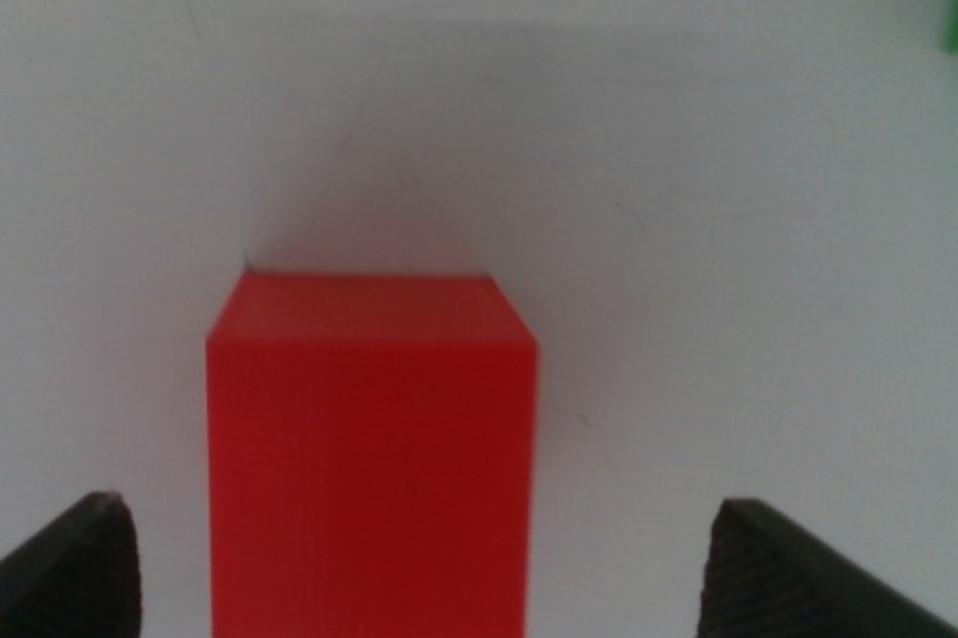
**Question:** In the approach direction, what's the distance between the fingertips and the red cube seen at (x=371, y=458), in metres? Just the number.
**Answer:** 0.029

